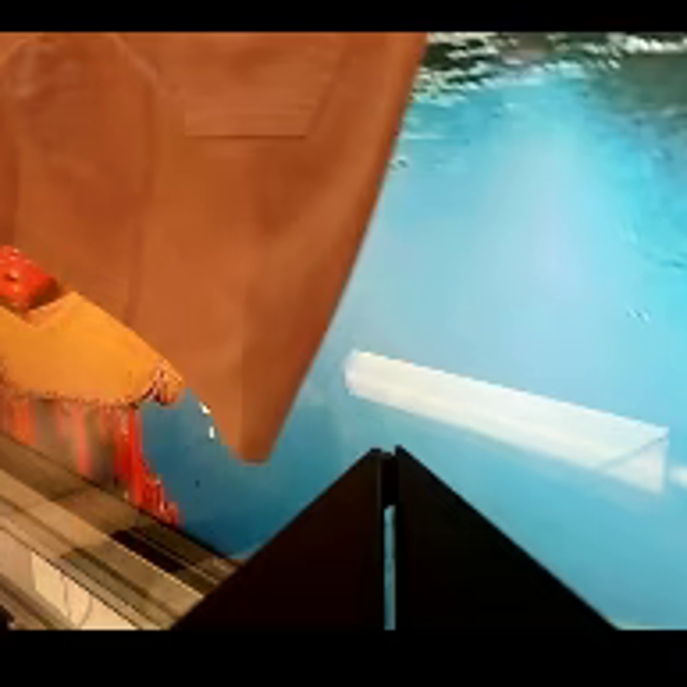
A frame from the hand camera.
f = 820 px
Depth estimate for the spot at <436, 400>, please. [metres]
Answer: 0.351m
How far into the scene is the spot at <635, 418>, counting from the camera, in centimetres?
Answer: 29.8cm
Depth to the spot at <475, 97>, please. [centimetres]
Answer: 30.8cm
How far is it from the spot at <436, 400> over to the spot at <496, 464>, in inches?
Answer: 1.5in
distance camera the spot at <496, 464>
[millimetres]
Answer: 339mm
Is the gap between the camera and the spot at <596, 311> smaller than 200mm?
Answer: no
